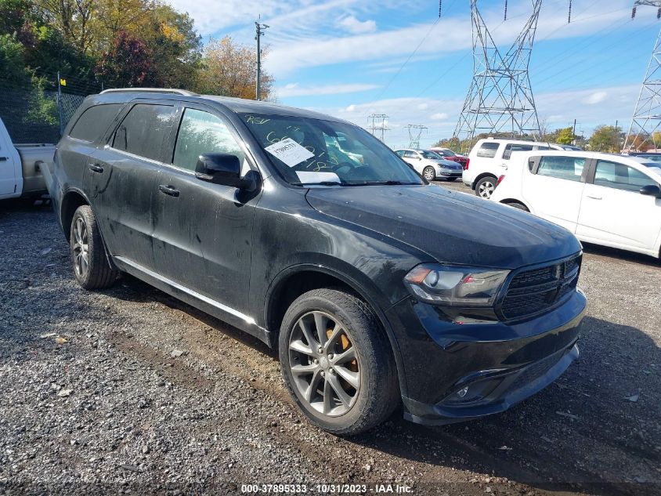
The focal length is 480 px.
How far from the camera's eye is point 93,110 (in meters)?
4.76

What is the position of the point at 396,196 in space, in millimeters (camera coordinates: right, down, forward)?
(430, -336, 3132)

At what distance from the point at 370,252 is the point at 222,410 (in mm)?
1348

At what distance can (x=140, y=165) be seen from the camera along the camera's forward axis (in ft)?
12.6

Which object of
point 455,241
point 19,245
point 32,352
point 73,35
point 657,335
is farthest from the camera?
point 73,35

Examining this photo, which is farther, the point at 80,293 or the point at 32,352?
the point at 80,293

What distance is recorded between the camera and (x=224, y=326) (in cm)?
409

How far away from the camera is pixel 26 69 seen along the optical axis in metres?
17.5

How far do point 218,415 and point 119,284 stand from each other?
8.66 ft

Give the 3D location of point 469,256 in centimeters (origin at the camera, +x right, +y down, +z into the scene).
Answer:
(68, 4, 236)

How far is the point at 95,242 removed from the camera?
4.37 meters

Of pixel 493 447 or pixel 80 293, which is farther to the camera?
pixel 80 293

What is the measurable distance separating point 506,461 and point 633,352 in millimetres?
2205

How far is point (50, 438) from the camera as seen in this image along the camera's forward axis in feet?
8.26

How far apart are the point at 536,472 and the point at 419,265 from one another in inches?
50.8

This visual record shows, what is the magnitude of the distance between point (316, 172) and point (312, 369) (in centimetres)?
128

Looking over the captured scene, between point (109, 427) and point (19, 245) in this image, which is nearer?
point (109, 427)

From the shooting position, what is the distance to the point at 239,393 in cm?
308

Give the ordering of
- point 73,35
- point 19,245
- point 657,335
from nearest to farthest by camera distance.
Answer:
point 657,335
point 19,245
point 73,35

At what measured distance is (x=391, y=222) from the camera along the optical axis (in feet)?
8.46

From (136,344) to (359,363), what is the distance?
2.01m

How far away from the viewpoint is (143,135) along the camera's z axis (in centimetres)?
400

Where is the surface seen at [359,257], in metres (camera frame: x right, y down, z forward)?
(0.15, 0.05, 2.45)
